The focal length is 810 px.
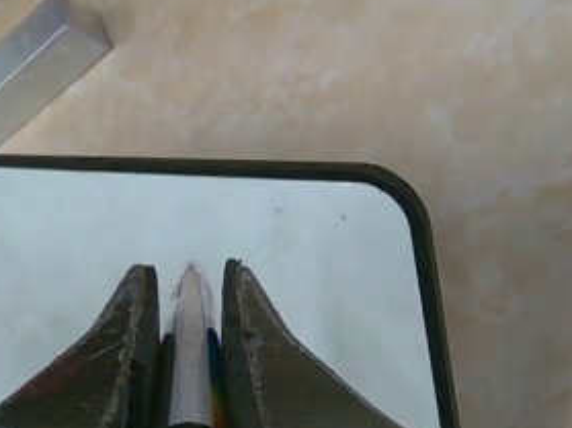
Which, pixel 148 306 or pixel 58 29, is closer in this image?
pixel 148 306

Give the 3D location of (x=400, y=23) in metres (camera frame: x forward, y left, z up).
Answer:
(0.439, -0.062, 0.104)

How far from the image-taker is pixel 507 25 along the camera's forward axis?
40.7 cm

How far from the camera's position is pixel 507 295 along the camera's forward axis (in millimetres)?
379

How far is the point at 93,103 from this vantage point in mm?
555

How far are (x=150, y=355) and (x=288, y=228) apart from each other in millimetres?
181

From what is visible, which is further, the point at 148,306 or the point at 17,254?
the point at 17,254

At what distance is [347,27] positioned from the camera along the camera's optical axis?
1.500 feet

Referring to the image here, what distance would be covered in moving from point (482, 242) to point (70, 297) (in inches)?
7.80

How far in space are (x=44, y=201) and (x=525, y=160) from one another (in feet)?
0.743

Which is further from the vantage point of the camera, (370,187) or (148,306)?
(370,187)

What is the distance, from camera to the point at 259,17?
49.3 centimetres

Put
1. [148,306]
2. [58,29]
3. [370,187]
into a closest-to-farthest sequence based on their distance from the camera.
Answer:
[148,306]
[370,187]
[58,29]

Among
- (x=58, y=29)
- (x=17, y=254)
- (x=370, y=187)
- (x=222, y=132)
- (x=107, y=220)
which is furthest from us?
(x=58, y=29)

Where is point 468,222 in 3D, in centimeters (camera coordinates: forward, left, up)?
(39.6, -8.7, -0.3)

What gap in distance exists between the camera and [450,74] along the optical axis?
41.7cm

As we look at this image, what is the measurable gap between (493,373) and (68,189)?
20.9 centimetres

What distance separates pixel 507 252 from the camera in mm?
384

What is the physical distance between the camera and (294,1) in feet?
1.578

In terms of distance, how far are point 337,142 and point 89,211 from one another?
152 mm

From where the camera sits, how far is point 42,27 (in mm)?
536

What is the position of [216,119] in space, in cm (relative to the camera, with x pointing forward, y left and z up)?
(49.3, 4.4, 5.8)

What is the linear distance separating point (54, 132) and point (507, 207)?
1.087 feet
